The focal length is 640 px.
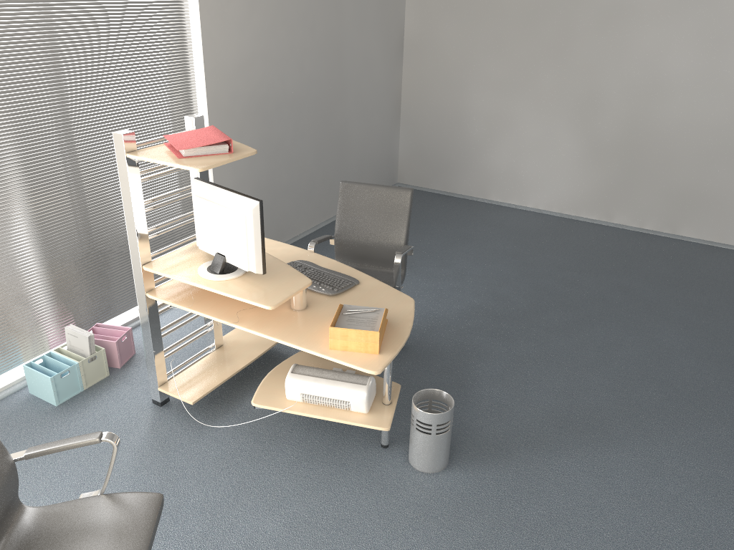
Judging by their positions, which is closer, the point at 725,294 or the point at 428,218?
the point at 725,294

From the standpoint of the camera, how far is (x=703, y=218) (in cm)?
606

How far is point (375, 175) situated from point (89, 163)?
12.0ft

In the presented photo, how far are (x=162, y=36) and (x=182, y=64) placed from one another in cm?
25

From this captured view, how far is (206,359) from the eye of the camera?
151 inches

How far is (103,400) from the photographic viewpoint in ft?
12.1

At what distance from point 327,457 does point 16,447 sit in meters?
1.62

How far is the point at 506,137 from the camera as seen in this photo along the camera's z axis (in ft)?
22.1

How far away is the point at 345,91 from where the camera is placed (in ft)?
20.2

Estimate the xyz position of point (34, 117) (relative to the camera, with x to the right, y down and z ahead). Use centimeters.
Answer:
(-186, -88, 355)

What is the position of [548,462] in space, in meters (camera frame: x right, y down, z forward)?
(0.94, 0.97, 3.29)

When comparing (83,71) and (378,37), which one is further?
(378,37)

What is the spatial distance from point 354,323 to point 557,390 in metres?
1.61

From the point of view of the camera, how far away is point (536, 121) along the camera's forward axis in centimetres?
652

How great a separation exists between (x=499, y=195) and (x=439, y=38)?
1798 mm

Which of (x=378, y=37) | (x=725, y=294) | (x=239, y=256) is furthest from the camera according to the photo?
(x=378, y=37)

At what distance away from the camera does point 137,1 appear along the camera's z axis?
3960 millimetres

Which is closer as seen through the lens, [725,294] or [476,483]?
[476,483]

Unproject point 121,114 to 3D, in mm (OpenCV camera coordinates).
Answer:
(-1564, -1025, 4050)

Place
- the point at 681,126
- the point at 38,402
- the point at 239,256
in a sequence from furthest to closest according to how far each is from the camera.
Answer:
the point at 681,126, the point at 38,402, the point at 239,256

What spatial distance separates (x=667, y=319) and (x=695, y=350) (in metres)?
0.43

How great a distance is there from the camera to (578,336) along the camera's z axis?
4.46 metres

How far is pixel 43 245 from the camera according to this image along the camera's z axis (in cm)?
378
